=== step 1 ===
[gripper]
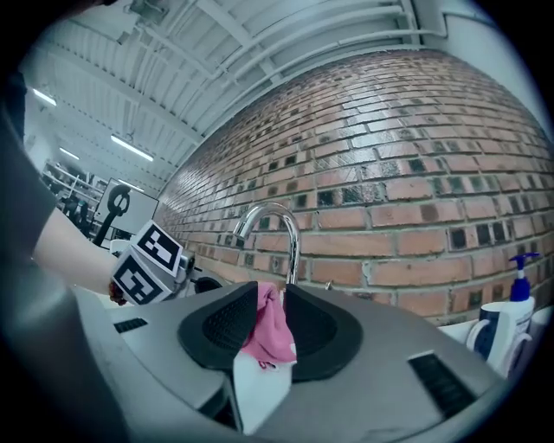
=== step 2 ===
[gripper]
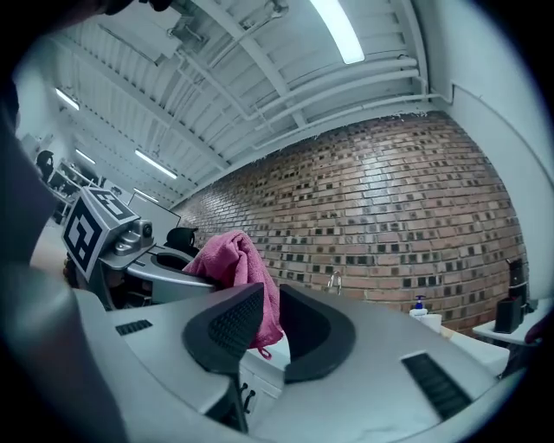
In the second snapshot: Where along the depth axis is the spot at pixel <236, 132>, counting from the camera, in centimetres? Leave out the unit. 184.6
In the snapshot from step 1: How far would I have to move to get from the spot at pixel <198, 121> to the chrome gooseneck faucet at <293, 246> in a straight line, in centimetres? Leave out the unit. 260.3
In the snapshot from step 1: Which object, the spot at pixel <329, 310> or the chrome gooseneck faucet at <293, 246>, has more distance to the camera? chrome gooseneck faucet at <293, 246>
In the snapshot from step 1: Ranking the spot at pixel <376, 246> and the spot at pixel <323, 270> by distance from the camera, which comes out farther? spot at pixel <323, 270>
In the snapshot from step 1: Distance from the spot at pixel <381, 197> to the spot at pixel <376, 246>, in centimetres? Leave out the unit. 11.5
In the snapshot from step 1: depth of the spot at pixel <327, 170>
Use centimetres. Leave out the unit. 35.5
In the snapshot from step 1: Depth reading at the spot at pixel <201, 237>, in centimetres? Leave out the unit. 65.2
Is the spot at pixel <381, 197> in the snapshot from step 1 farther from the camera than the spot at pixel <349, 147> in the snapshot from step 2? No.
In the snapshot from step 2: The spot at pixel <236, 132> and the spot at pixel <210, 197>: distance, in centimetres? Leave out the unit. 118.4
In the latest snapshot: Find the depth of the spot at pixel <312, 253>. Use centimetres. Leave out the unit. 80.7
